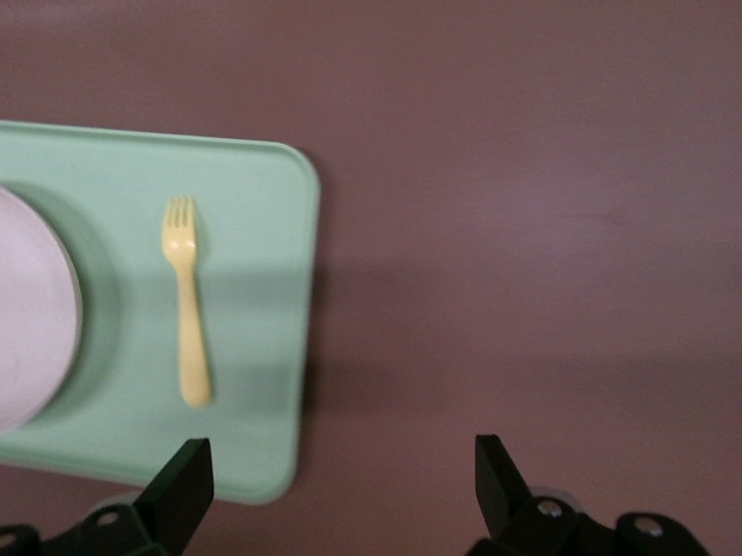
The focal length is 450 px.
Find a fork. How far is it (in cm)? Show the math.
Pixel: (187, 301)
Endpoints: (175, 198), (195, 406)
Size in pixels = sqrt((195 - 175)**2 + (406 - 198)**2) = 209 px
True size ~ 15.0 cm
Depth = focal length * true size / size in pixels = 450 * 15.0 / 209 = 32.3 cm
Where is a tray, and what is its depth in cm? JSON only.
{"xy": [267, 232], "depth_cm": 31.3}
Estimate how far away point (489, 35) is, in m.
0.294
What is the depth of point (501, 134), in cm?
29.3
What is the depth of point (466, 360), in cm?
30.3
